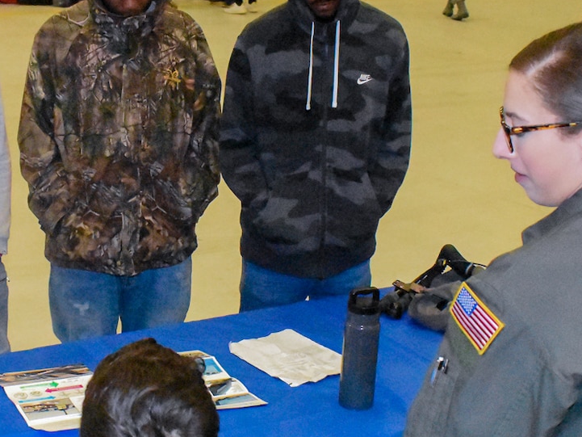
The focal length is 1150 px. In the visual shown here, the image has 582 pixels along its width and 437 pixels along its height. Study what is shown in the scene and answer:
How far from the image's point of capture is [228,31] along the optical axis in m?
11.5

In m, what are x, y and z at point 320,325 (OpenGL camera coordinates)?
(0.07, -0.27, -2.96)

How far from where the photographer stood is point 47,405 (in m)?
2.37

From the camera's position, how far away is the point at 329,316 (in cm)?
302

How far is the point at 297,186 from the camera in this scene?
321 cm

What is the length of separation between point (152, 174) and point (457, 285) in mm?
862

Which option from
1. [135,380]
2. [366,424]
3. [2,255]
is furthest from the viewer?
[2,255]

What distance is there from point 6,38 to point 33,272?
573cm

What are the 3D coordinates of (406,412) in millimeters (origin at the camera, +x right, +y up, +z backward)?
(248, -421, -2517)

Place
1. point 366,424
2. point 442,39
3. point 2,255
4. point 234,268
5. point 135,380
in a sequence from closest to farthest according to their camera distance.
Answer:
1. point 135,380
2. point 366,424
3. point 2,255
4. point 234,268
5. point 442,39

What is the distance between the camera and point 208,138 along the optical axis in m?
3.26

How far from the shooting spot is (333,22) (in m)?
3.22

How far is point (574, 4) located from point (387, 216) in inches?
376

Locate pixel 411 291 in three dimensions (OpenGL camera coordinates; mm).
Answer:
(311, -191, -3040)

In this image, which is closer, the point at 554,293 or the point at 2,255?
the point at 554,293

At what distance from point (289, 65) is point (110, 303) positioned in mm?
826

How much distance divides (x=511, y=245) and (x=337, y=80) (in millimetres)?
2816

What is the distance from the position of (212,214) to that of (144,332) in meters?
3.30

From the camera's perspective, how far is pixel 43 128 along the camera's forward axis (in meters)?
3.11

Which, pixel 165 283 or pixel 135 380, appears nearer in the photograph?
pixel 135 380

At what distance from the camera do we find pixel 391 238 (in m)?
5.86

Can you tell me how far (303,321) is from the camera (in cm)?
298

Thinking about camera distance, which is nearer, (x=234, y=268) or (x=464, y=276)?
(x=464, y=276)
